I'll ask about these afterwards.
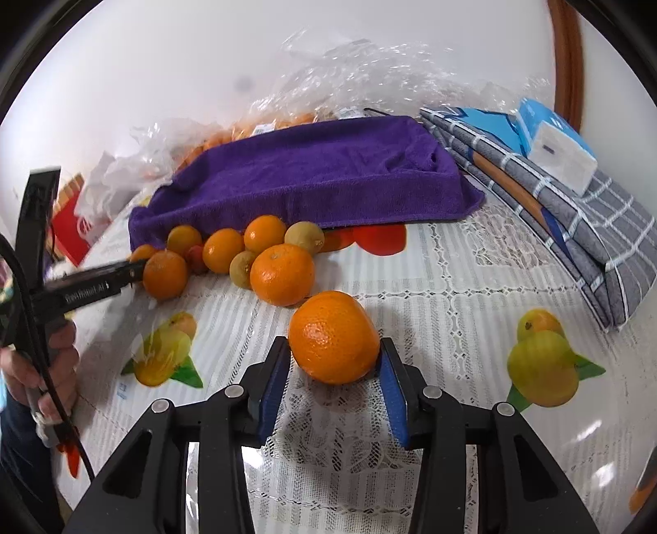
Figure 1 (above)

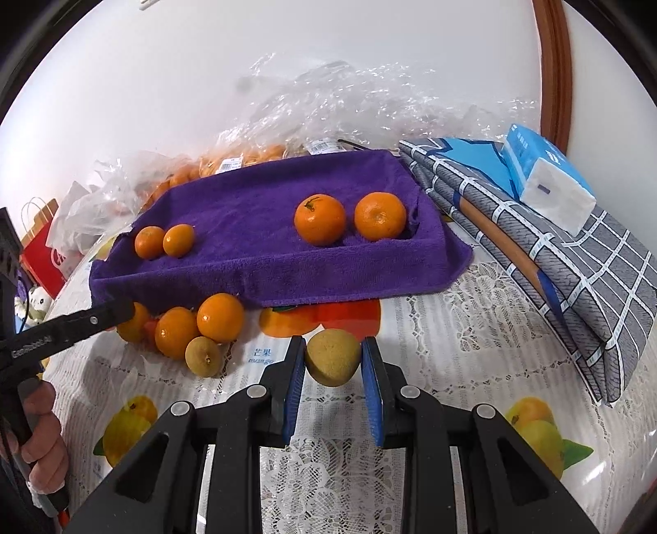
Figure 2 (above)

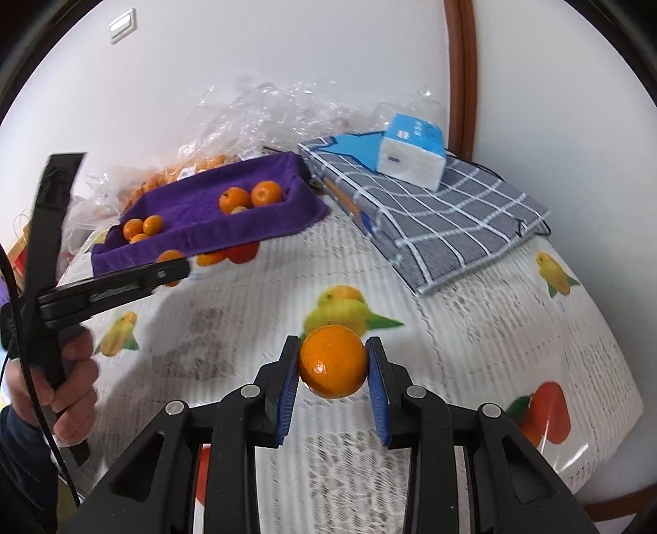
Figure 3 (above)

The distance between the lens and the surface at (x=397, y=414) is 3 inches.
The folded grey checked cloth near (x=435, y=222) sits 9 inches from the camera.
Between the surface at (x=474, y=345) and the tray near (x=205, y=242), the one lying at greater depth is the tray near (x=205, y=242).
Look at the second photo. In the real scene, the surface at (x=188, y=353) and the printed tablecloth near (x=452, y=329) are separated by 6 inches, point to point.
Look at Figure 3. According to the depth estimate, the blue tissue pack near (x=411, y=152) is 11 inches from the camera.
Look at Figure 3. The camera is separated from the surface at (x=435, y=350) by 7 inches.
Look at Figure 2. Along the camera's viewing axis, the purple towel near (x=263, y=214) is 10 inches out.
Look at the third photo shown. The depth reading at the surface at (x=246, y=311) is 8 inches.
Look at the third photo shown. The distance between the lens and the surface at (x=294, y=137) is 18 inches.
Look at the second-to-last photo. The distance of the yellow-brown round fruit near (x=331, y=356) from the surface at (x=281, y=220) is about 7 inches.
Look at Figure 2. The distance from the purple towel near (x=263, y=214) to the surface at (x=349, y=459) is 10 inches.
